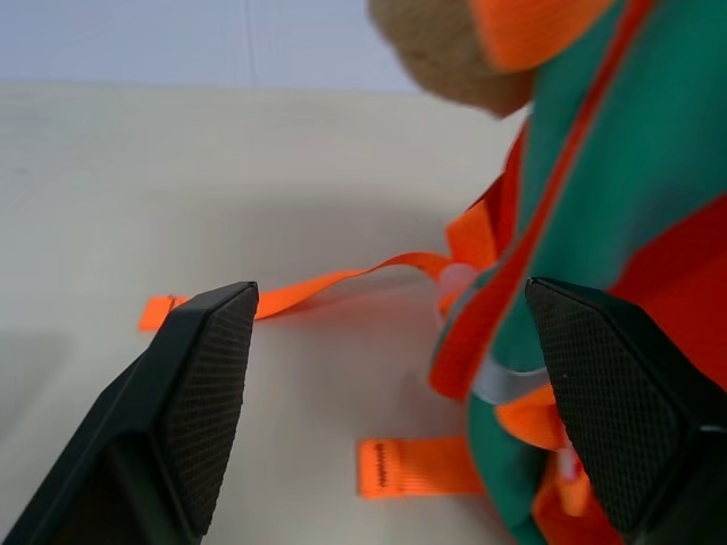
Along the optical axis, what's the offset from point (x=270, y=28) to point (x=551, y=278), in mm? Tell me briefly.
About -415mm.
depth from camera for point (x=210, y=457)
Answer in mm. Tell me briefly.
That's 73mm.
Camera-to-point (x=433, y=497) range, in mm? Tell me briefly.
Point (x=433, y=497) sits about 180mm away.
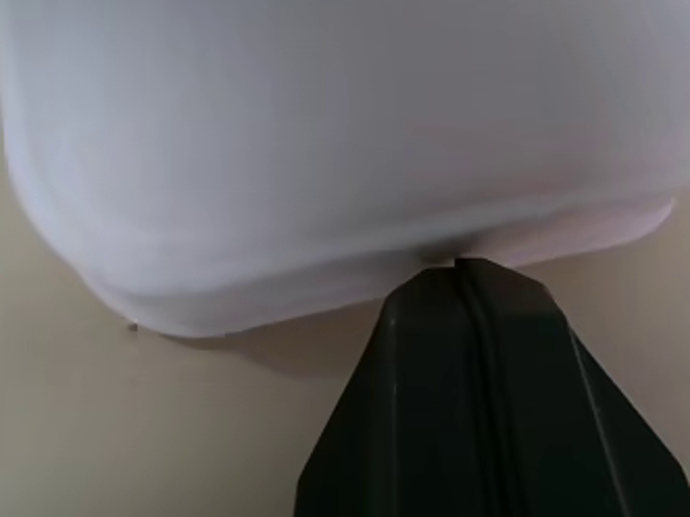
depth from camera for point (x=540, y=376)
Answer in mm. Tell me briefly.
That's 66mm.
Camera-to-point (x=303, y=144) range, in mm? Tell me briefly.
Point (x=303, y=144) sits about 80mm away.
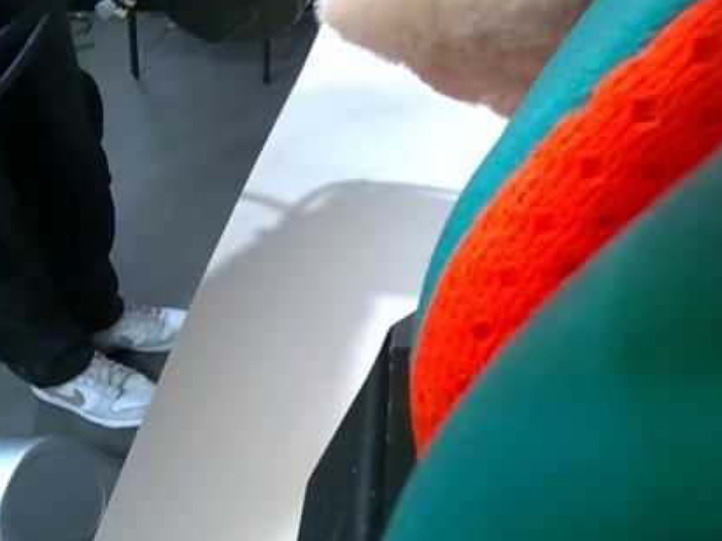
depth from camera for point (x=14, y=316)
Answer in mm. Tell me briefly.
That's 940mm.
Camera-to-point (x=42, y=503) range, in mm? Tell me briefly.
Point (x=42, y=503) sits about 338mm away.
